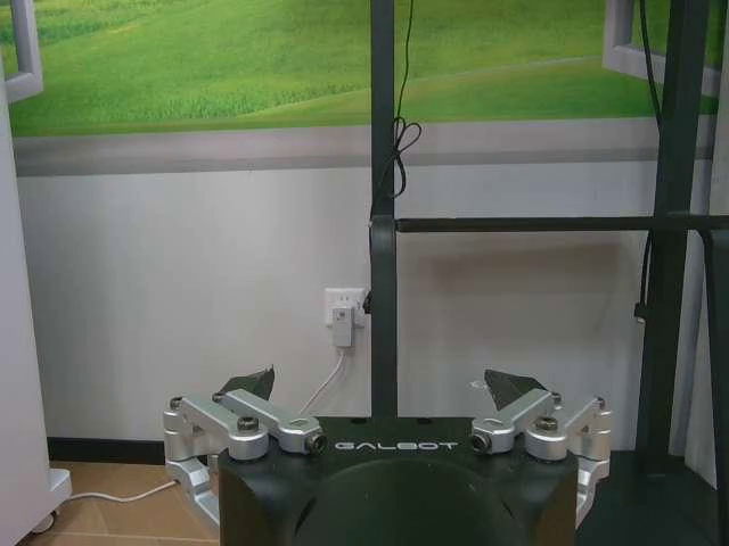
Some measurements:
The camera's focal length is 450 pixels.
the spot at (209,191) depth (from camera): 38.0 inches
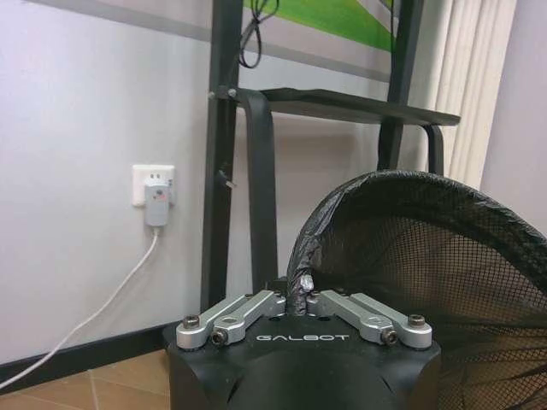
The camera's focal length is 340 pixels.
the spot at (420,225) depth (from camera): 10.9 inches
